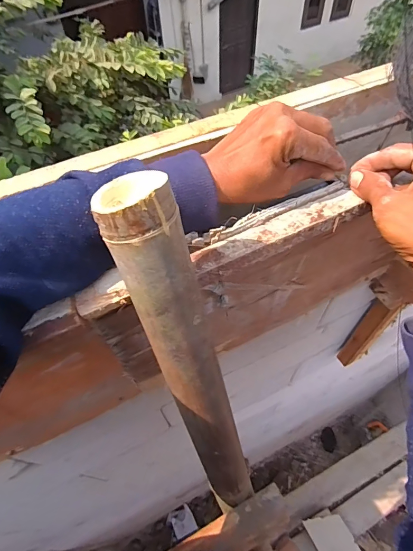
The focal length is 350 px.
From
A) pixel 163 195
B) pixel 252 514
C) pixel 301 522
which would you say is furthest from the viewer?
pixel 301 522

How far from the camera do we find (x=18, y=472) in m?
0.600

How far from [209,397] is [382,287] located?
43.3cm

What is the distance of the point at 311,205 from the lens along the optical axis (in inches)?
13.34

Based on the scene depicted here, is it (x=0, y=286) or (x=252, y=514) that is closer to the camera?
(x=0, y=286)

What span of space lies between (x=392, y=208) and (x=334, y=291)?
30.8 cm

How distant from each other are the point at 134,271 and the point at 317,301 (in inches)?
15.77

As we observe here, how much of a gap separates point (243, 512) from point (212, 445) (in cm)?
17.8

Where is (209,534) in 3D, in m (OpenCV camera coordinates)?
(0.005, 0.346, 0.467)

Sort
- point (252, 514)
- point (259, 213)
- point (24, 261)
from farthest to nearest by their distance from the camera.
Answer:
point (252, 514) → point (259, 213) → point (24, 261)

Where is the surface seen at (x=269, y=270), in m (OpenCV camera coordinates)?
(0.076, -0.006, 0.423)

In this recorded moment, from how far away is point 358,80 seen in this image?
422 mm

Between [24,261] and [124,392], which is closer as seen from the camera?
[24,261]

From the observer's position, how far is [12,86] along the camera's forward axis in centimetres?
221.7

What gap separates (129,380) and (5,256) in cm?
29.8

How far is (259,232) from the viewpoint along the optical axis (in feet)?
1.068

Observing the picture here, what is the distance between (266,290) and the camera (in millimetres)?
453

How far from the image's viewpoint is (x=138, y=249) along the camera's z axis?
0.737 ft

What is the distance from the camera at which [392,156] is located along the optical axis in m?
0.309

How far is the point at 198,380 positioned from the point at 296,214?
180 mm

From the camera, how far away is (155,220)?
0.216 metres

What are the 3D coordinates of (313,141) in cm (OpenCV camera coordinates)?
(9.0, -11.2, 29.4)
